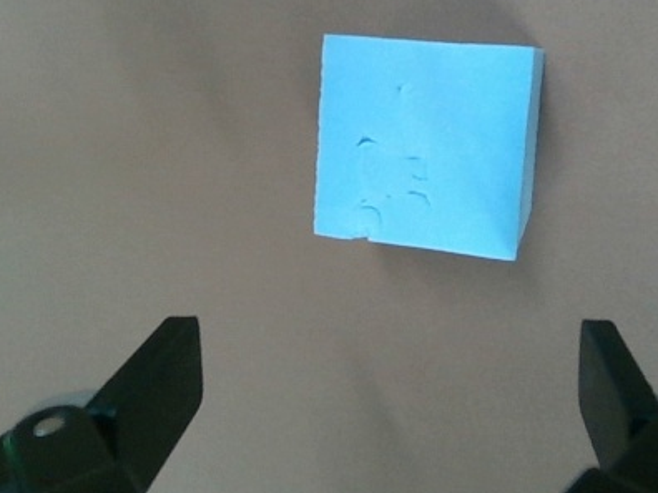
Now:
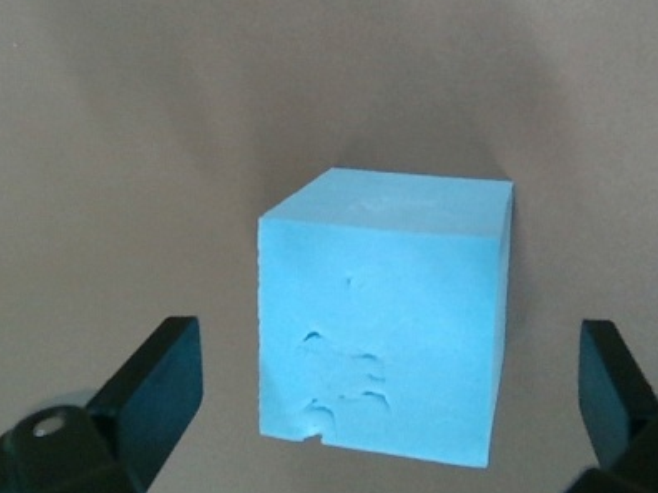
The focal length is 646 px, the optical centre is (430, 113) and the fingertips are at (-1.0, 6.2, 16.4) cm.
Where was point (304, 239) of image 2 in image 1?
[362, 52]
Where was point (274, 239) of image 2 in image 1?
[336, 54]
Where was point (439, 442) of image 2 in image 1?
[473, 237]
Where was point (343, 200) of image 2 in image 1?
[393, 38]
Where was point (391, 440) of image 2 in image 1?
[430, 235]
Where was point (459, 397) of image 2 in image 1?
[492, 195]
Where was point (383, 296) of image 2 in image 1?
[429, 103]
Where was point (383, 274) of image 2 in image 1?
[430, 83]
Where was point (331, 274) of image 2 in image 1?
[384, 83]
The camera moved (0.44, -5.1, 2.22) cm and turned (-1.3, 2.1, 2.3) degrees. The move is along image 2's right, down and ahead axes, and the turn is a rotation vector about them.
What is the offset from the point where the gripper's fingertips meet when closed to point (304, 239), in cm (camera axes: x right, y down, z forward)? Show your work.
Same point in image 1: (362, 52)
Lens distortion: small
Corrected for the turn = (362, 52) rotated by (1.3, -2.1, -2.3) degrees = (335, 40)
Shift in y = 40 - 239 = -199 px
Pixels from centre = 40 - 113 = -73 px
Depth = (focal length * move down - pixels from centre * move ahead) / shift = (646 * (-5.1) - (-73) * 2.22) / (-199) = (-3294.6 - (-162.06)) / (-199) = -3132.54 / (-199) = 15.7 cm
Right of the camera = (x - centre x) * depth / focal length = (304 - 430) * 15.7 / 646 = -3.1 cm
Down from the camera = (y - centre y) * depth / focal length = (239 - 113) * 15.7 / 646 = 3.1 cm
From the fingertips = (right, down, depth) - fingertips = (-3.1, 3.1, 15.7) - (-1.0, 6.2, 16.4) = (-2.1, -3.1, -0.7) cm
Would closing now pinch that exact spot? no
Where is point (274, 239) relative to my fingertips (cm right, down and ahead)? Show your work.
Same point in image 1: (336, 54)
Lens distortion: small
Corrected for the turn = (336, 54) rotated by (1.3, -2.1, -2.3) degrees = (309, 43)
Shift in y = 43 - 239 = -196 px
Pixels from centre = 43 - 113 = -70 px
Depth = (focal length * move down - pixels from centre * move ahead) / shift = (646 * (-5.1) - (-70) * 2.22) / (-196) = (-3294.6 - (-155.4)) / (-196) = -3139.2 / (-196) = 16.0 cm
Right of the camera = (x - centre x) * depth / focal length = (274 - 430) * 16.0 / 646 = -3.9 cm
Down from the camera = (y - centre y) * depth / focal length = (239 - 113) * 16.0 / 646 = 3.1 cm
From the fingertips = (right, down, depth) - fingertips = (-3.9, 3.1, 16.0) - (-1.0, 6.2, 16.4) = (-2.9, -3.1, -0.4) cm
Would closing now pinch that exact spot? no
